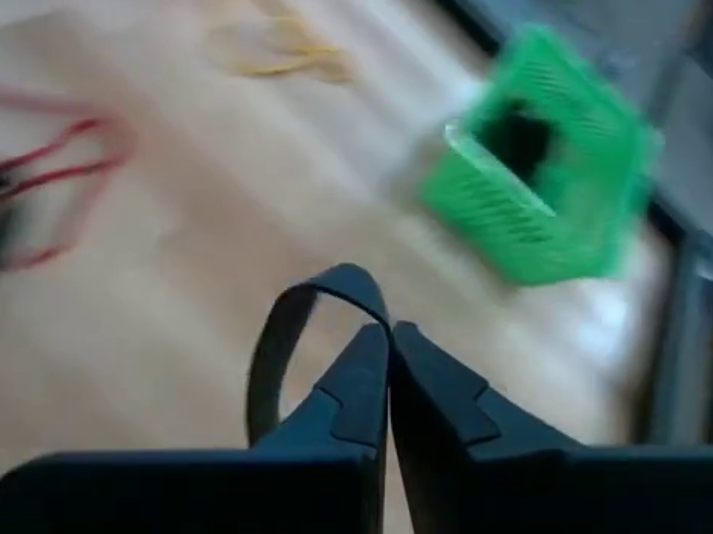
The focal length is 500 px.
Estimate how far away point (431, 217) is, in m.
0.291
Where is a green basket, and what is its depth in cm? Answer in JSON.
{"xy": [551, 228], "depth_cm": 24.7}
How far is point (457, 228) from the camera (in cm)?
29.2
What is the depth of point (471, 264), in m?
0.290
